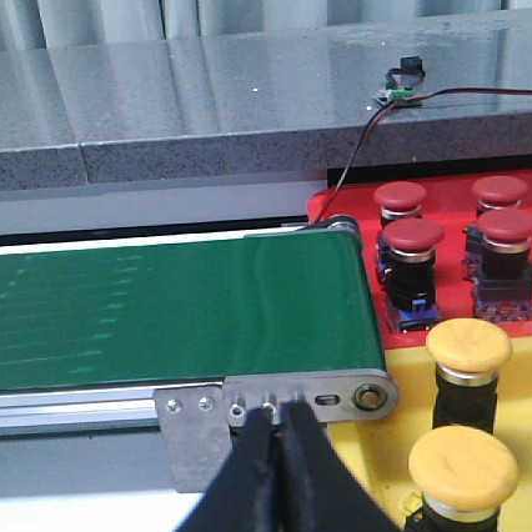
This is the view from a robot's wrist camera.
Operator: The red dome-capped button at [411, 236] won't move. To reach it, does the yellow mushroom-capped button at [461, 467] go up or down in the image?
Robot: up
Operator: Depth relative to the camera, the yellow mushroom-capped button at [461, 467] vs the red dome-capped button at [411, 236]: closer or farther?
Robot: closer
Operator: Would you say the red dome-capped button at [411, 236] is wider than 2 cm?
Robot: Yes.
